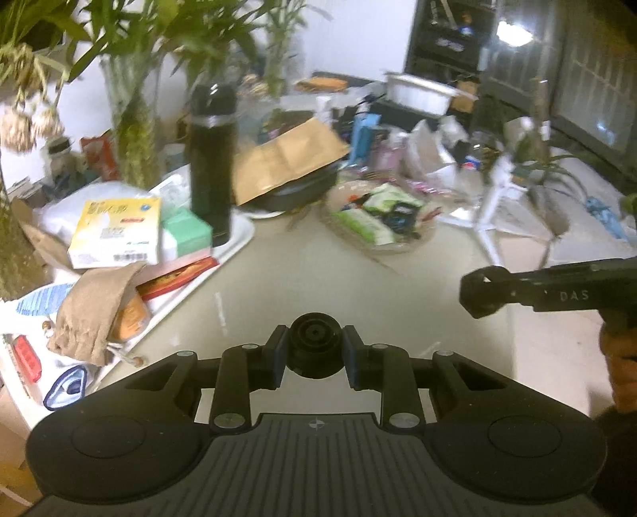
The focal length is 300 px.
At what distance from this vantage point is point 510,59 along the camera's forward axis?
137.5 centimetres

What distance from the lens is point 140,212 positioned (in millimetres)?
319

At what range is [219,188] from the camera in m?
0.396

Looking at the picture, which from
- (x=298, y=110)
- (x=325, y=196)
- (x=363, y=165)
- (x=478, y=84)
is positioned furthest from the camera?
(x=478, y=84)

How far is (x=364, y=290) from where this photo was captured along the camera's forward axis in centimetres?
41.9

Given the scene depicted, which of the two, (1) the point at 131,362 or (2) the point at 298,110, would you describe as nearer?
(1) the point at 131,362

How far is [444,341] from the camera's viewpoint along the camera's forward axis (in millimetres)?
365

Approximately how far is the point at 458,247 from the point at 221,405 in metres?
0.583

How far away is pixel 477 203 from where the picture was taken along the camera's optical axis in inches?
27.14

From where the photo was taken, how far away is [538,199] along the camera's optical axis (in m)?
1.440

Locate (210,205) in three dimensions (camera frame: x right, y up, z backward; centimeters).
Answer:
(-15.1, 8.7, -40.2)

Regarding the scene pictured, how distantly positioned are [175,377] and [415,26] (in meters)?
1.500

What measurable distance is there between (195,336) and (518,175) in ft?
5.712

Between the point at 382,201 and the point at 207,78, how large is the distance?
44.0 cm

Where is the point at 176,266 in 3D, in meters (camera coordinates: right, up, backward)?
(-0.184, -0.002, -0.365)

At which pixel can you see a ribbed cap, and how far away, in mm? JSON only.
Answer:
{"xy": [315, 344], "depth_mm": 134}

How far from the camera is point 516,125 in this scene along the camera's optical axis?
17.59 inches

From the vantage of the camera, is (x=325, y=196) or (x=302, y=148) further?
(x=325, y=196)
